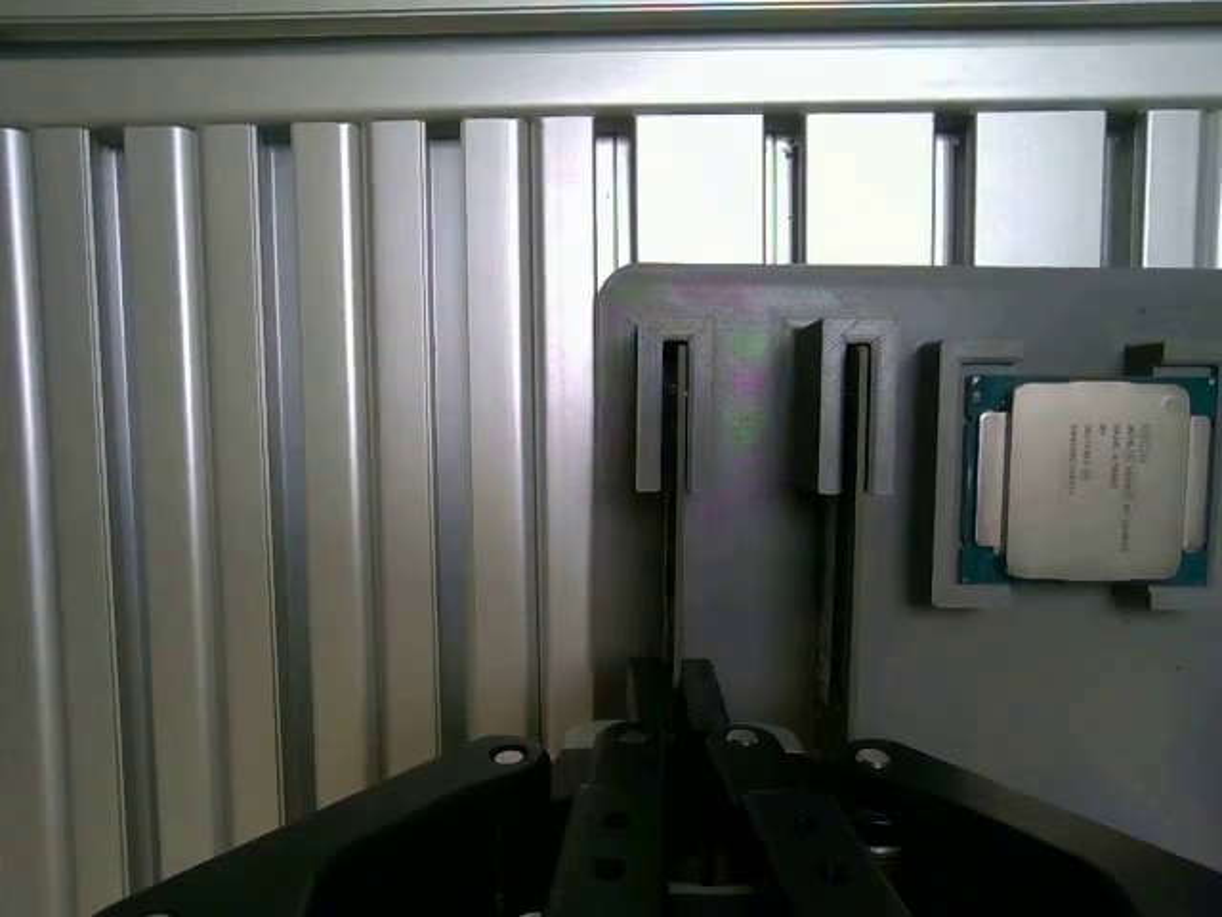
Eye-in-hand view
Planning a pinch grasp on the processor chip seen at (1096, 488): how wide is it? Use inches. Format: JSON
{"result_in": 1.5}
